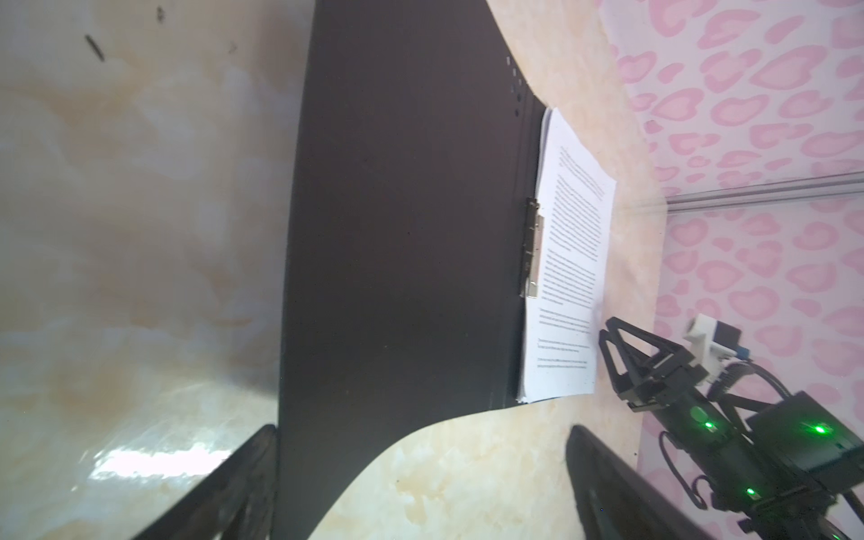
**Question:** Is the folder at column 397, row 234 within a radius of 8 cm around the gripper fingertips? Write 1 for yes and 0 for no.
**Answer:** 0

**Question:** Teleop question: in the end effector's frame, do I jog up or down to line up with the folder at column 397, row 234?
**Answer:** up

